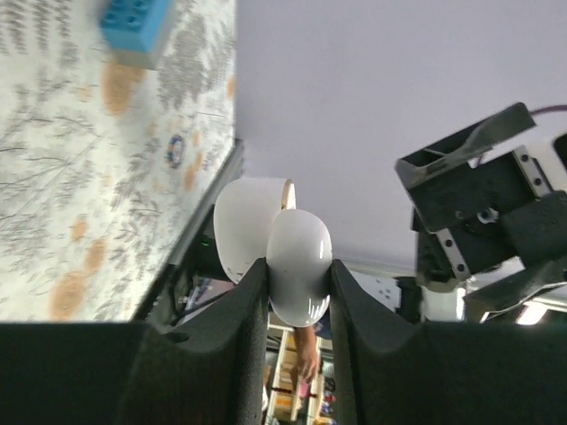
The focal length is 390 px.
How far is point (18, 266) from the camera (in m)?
0.238
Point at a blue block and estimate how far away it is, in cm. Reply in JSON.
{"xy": [132, 22], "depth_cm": 27.9}
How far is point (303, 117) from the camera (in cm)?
78.4
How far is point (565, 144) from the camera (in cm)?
28.4
